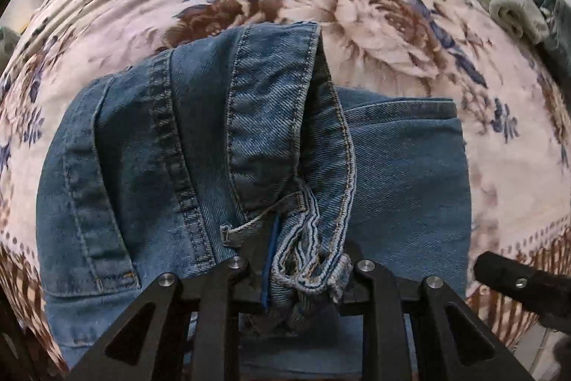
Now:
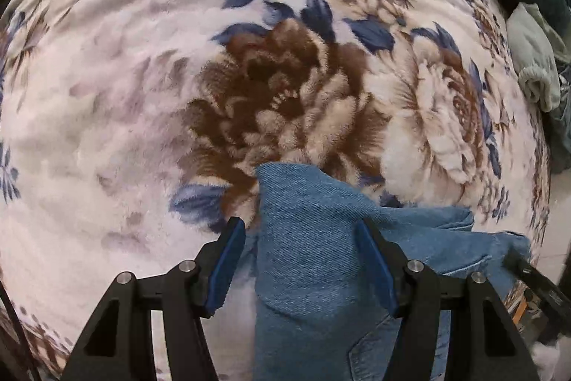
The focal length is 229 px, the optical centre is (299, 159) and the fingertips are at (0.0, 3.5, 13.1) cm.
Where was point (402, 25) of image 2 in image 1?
out of view
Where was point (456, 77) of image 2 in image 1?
[389, 4]
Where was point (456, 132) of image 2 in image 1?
[392, 35]
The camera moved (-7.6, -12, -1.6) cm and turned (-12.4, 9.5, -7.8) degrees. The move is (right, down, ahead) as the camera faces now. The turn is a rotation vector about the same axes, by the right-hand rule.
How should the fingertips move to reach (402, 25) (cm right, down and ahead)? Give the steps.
Match in image 1: out of view, so can't triangulate
Estimated depth ≈ 18.4 cm
Right of the camera ≈ 10.2 cm
Down from the camera ≈ -13.4 cm
From the fingertips = (right, down, depth) - fingertips = (10.2, -13.4, 18.4) - (0.0, 3.5, 13.1) = (10.2, -16.9, 5.3) cm
Between the fingers? no
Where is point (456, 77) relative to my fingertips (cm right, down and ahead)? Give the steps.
Match in image 1: (389, 4)
Lens distortion: too large to triangulate
Estimated depth ≈ 19.8 cm
Right of the camera ≈ 17.4 cm
Down from the camera ≈ -9.0 cm
From the fingertips = (right, down, depth) - fingertips = (17.4, -9.0, 19.8) - (0.0, 3.5, 13.1) = (17.4, -12.5, 6.7) cm
Between the fingers? no
